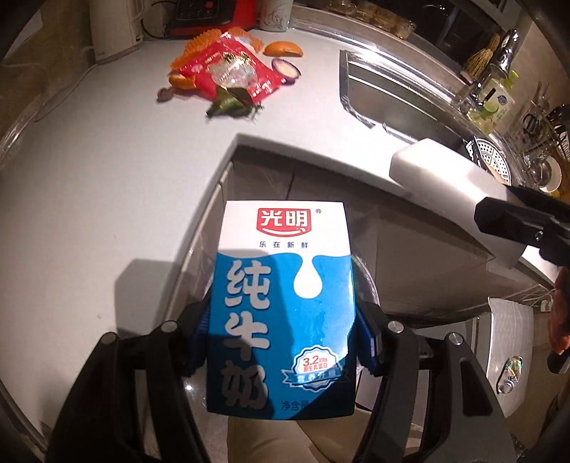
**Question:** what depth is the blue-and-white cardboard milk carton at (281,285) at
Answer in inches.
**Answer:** 3.6 inches

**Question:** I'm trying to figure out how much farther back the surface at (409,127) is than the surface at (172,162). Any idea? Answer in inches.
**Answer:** 15.4 inches

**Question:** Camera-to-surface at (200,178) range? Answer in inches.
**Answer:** 6.8 inches

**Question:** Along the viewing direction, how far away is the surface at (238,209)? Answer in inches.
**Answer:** 4.4 inches

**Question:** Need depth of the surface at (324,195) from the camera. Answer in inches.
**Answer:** 11.0 inches

